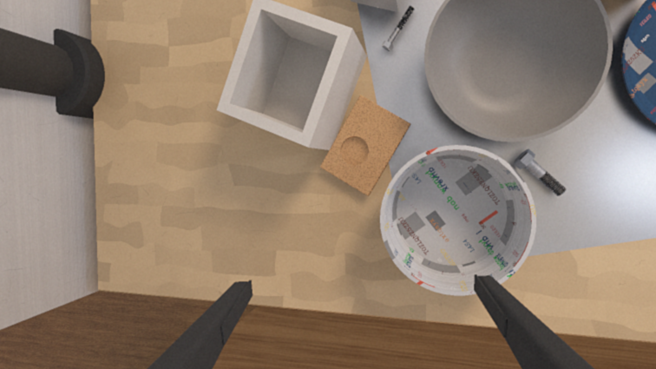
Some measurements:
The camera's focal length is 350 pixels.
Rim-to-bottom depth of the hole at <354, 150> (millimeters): 4
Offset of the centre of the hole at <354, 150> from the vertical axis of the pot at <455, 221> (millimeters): 105
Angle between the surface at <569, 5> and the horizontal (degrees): 60
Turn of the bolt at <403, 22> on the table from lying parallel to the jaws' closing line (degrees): 55
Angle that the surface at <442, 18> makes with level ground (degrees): 68
